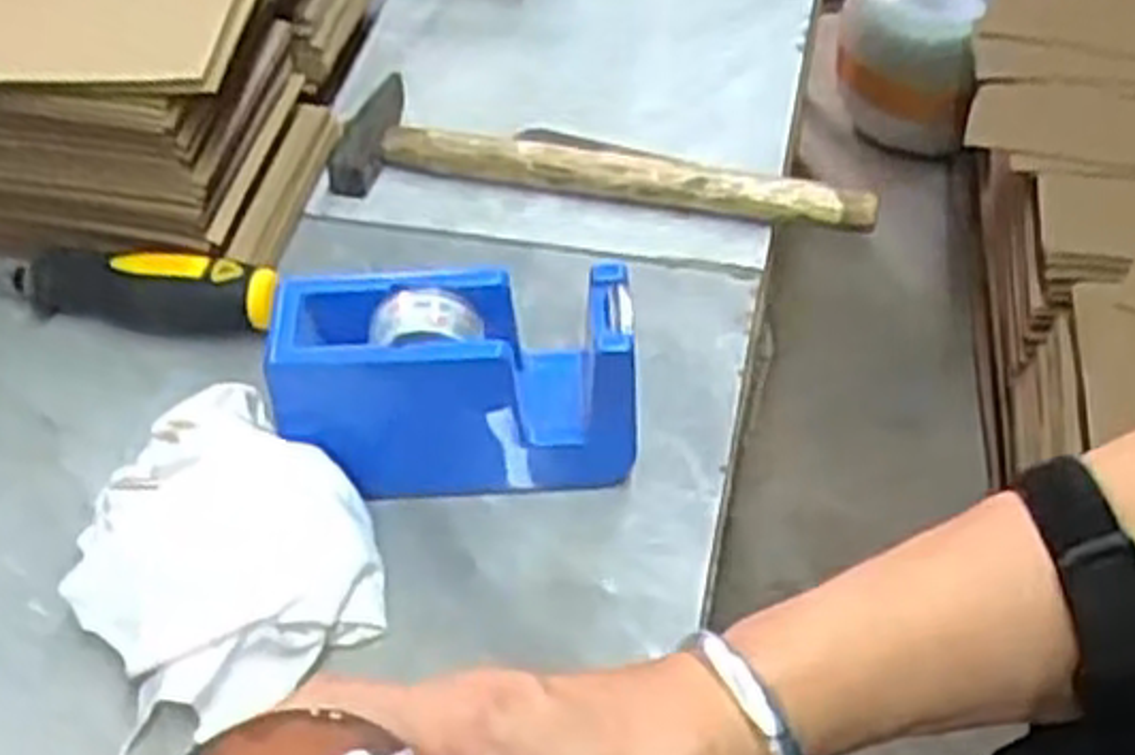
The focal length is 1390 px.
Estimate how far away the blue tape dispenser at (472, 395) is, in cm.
51.2
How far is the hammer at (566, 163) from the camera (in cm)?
63.8
